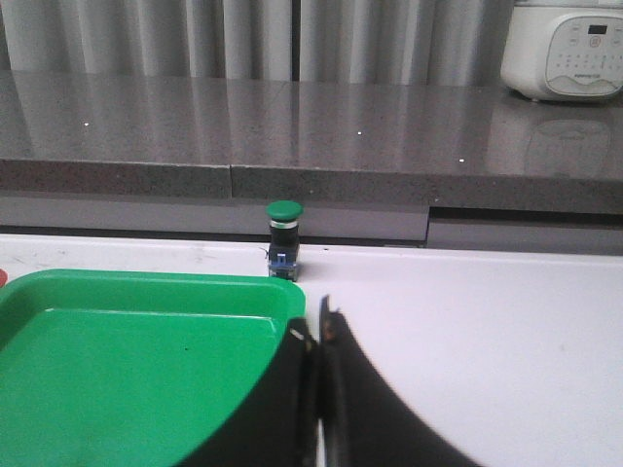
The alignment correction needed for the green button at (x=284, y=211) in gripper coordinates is 2.9cm left and 8.3cm down.
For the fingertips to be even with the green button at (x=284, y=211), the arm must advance 34.1cm.
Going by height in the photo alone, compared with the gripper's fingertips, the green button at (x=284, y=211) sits higher.
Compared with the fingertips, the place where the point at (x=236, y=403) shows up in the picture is lower.
